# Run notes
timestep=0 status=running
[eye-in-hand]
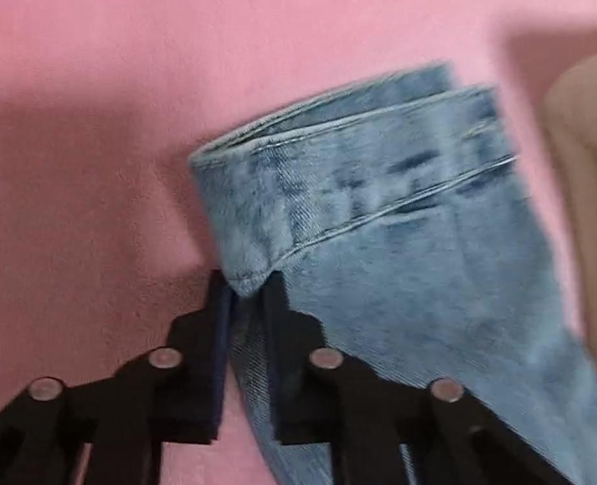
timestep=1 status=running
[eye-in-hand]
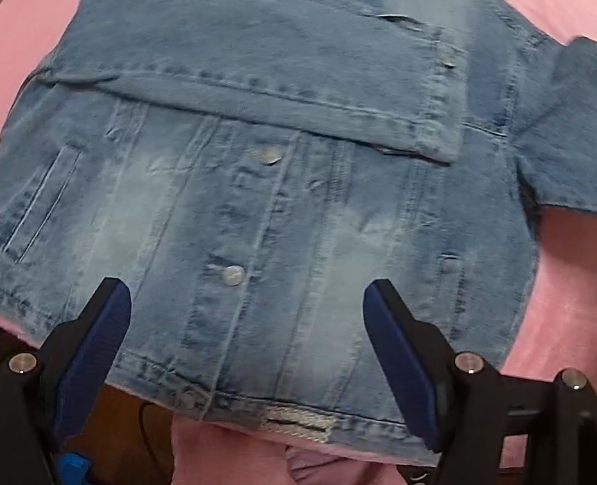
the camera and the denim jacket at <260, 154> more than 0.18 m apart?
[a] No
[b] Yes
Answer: b
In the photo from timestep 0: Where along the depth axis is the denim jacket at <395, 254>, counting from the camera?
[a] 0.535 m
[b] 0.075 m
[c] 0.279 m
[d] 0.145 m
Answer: d
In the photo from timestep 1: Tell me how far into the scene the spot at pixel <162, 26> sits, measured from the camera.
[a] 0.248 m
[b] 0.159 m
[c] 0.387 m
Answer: c
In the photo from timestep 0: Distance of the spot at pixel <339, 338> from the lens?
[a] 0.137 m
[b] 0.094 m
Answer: a
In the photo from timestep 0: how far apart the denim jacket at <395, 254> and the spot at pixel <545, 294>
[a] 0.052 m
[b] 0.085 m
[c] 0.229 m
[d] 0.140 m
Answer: b
